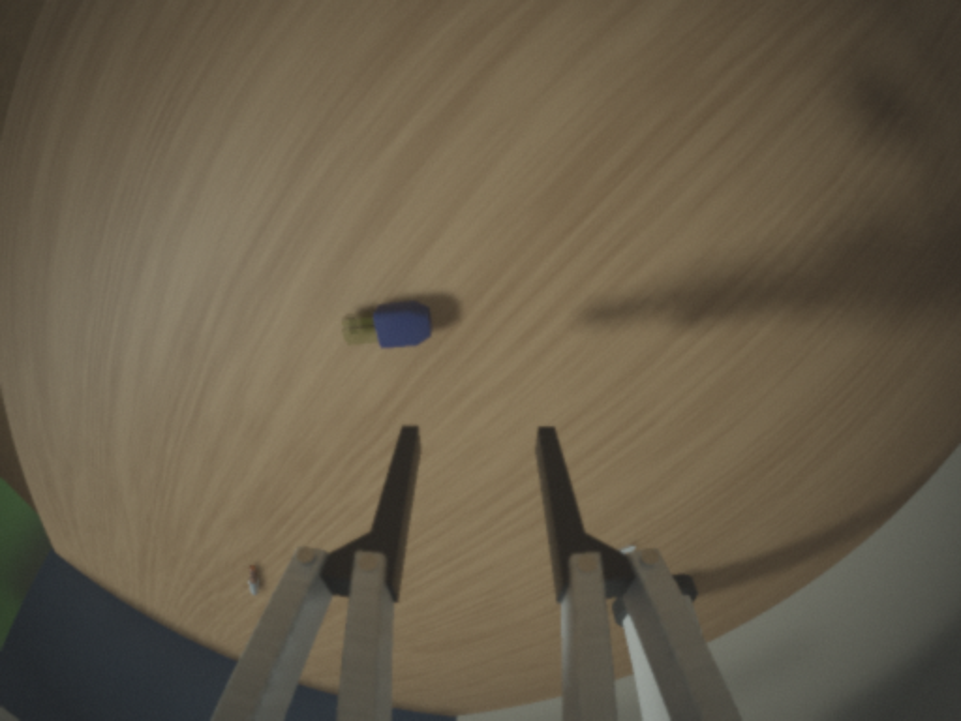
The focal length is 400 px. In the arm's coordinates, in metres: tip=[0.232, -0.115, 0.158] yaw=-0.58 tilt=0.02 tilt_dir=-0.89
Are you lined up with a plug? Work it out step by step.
Plug: at (389, 325)
Spot straight below the gripper: (475, 345)
Gap right in the image ≈ -0.034 m
Gap up in the image ≈ 0.017 m
Image right, in the arm's axes = (cos(yaw), sin(yaw)) = (cos(-0.58), sin(-0.58)) = (0.836, -0.548)
Image up, in the arm's axes = (-sin(yaw), cos(yaw)) = (0.548, 0.836)
Move = gap right · image right + gap up · image up = -0.034 · (0.836, -0.548) + 0.017 · (0.548, 0.836) = (-0.019, 0.033) m
New position = tip + move = (0.232, -0.115) + (-0.019, 0.033) = (0.213, -0.082) m
Distance to move = √((-0.019)² + 0.033²) = 0.038 m
Lined up (within 0.02 m)? 0.038 ≥ 0.02, so no
